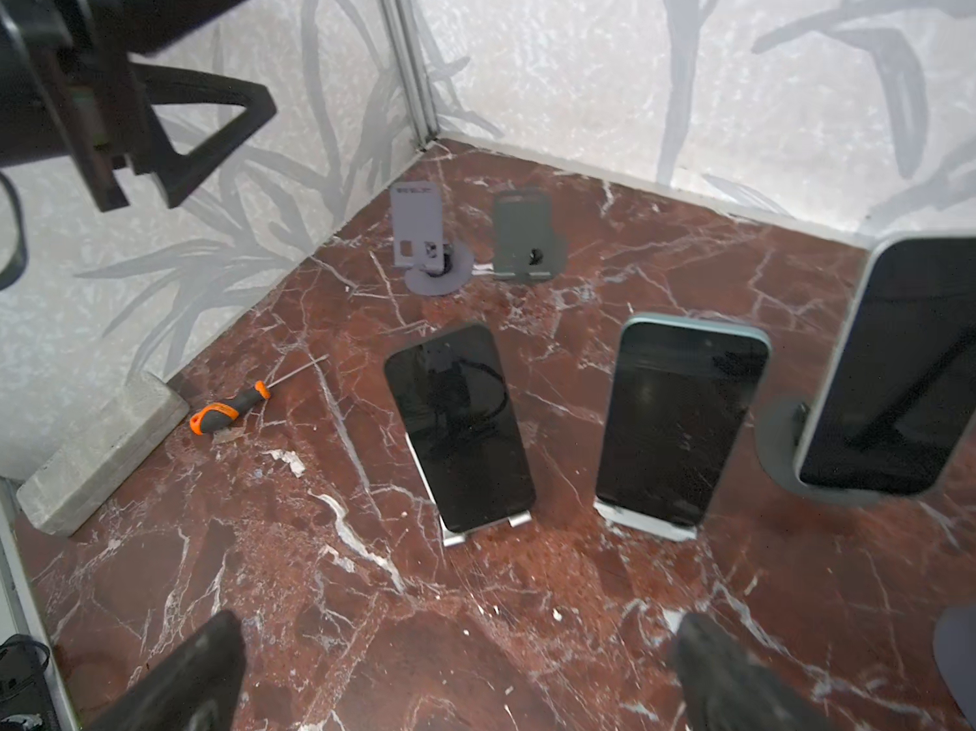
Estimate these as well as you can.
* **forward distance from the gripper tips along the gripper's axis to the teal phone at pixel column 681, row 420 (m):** 0.157
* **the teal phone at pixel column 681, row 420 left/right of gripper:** right
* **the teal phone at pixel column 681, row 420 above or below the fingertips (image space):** above
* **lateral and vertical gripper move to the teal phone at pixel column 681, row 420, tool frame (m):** 0.130 to the right, 0.044 down
